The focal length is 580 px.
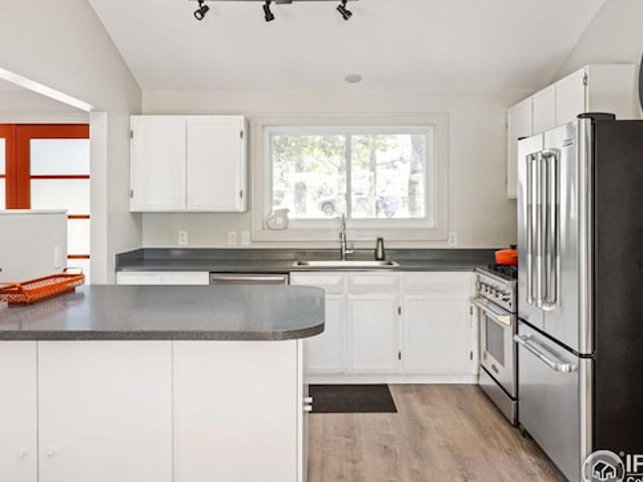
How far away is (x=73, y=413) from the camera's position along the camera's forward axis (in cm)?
191

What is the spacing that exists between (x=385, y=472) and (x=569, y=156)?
1656 millimetres

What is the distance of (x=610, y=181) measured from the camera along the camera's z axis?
2.33 meters

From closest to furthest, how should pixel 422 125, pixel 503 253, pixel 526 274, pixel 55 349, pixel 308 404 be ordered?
pixel 55 349, pixel 308 404, pixel 526 274, pixel 503 253, pixel 422 125

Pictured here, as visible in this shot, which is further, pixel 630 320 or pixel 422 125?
pixel 422 125

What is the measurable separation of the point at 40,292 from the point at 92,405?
726 millimetres

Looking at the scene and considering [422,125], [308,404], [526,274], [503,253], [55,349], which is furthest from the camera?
[422,125]

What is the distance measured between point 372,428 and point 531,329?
3.49ft

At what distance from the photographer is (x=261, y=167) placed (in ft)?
15.2

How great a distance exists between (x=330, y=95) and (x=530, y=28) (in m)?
1.53

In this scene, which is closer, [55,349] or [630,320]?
[55,349]

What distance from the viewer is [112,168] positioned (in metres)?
4.00

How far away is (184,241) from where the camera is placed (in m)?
4.68

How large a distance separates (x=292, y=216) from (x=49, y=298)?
2.48m

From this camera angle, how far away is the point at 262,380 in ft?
6.22

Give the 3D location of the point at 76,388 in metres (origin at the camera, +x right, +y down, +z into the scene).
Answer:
(-0.80, 0.48, 1.90)

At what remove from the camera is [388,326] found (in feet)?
13.4

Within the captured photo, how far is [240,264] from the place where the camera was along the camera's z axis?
14.3ft

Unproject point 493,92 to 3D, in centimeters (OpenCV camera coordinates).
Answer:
(134, -116, 455)

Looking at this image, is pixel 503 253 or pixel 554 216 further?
pixel 503 253

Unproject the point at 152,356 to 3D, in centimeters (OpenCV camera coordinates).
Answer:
(-55, 37, 190)

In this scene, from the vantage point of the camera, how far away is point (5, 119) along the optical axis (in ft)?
14.4

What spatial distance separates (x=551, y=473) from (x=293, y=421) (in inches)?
60.1
